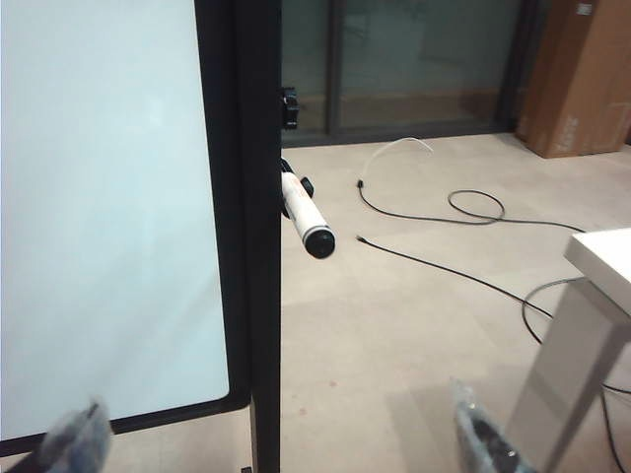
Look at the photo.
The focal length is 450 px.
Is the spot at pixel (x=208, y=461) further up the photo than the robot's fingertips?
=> No.
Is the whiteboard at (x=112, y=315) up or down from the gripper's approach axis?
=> Go down.
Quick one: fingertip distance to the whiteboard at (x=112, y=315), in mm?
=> 211 millimeters, roughly.
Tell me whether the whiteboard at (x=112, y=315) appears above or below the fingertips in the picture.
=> The whiteboard at (x=112, y=315) appears above the fingertips in the picture.
